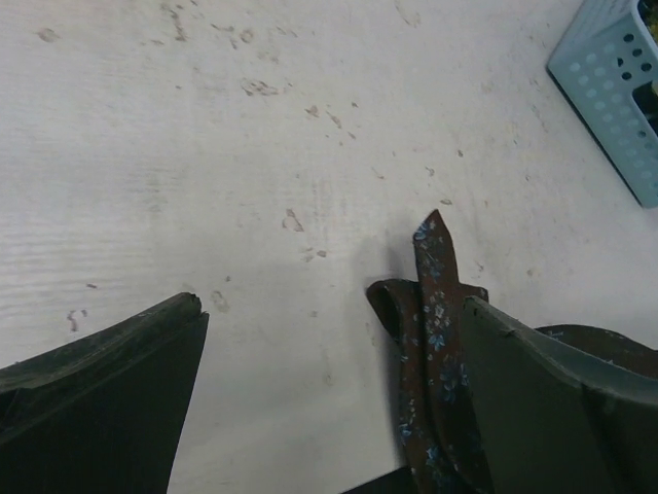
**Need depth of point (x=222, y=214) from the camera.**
23.1 centimetres.

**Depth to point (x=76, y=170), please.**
20.2 centimetres.

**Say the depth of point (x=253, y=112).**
25.2 centimetres.

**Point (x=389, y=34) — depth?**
31.9 centimetres.

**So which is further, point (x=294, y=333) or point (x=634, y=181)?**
Point (x=634, y=181).

